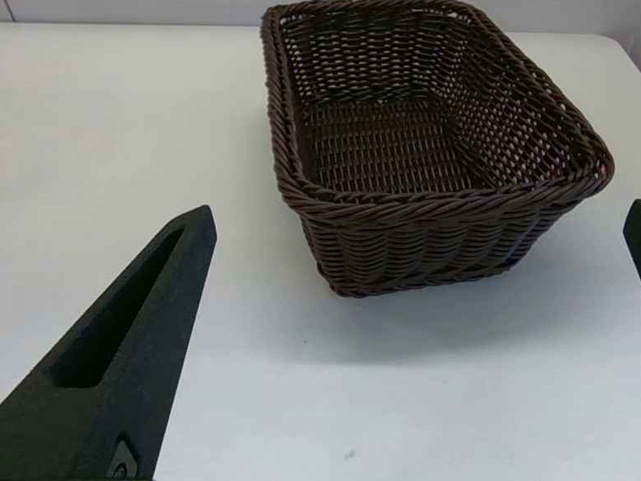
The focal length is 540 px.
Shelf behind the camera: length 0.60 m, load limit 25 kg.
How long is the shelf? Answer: The shelf is 0.60 m long.
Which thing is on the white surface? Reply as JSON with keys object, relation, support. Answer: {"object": "dark brown basket", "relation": "on", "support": "white surface"}
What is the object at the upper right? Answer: a dark brown woven basket
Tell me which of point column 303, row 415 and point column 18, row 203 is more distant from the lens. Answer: Point column 18, row 203.
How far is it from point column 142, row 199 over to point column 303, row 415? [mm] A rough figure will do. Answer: Approximately 253 mm.
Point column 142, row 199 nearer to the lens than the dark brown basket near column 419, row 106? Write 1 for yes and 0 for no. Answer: 1
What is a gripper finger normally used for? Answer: It is used to grasp and hold objects.
